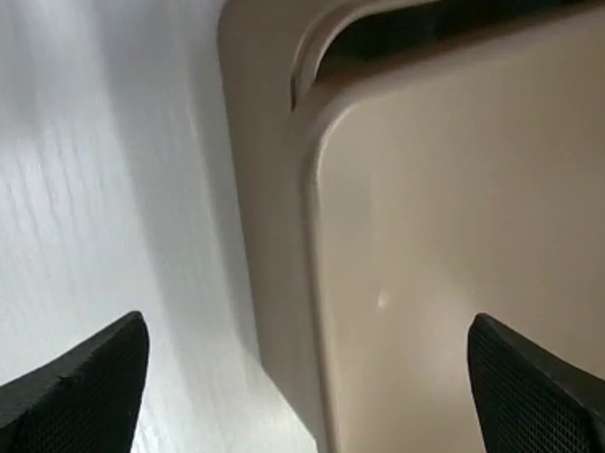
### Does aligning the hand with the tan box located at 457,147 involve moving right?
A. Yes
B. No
A

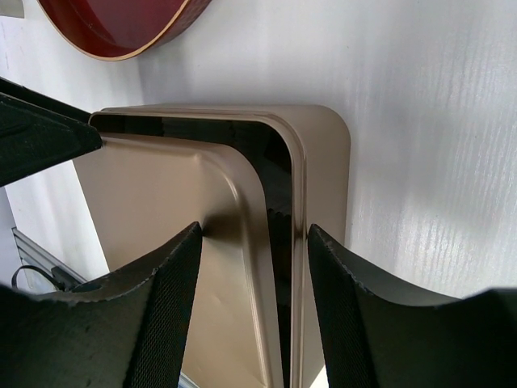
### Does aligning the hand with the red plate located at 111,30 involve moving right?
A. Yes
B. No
B

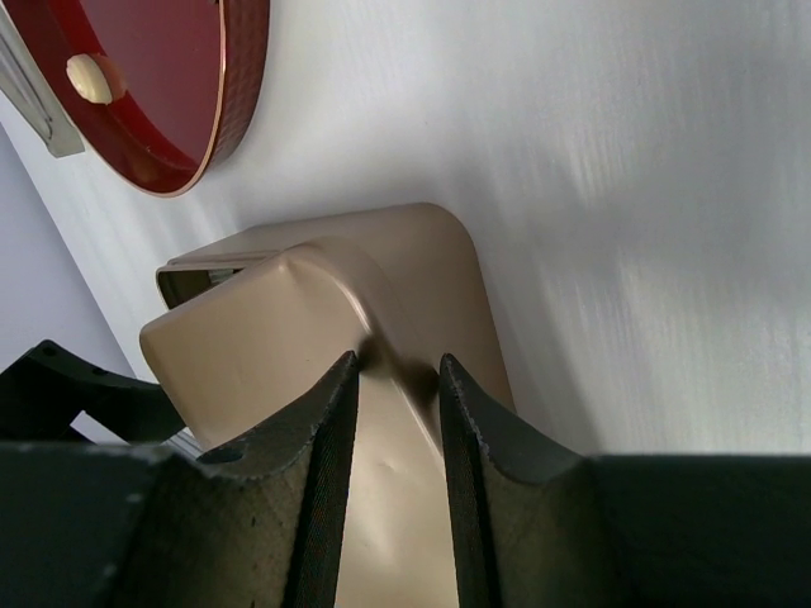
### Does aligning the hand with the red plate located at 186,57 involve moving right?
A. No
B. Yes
A

